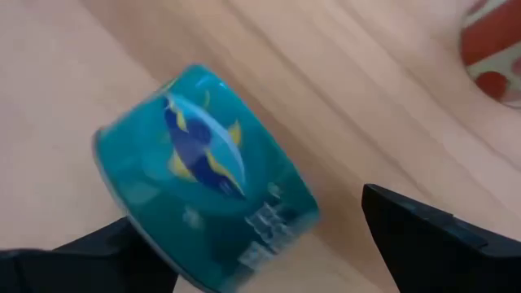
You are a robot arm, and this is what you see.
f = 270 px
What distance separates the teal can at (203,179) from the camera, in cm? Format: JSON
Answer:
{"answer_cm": 6}
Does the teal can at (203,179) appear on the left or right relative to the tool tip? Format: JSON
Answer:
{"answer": "left"}
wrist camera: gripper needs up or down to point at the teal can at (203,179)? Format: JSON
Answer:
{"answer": "up"}
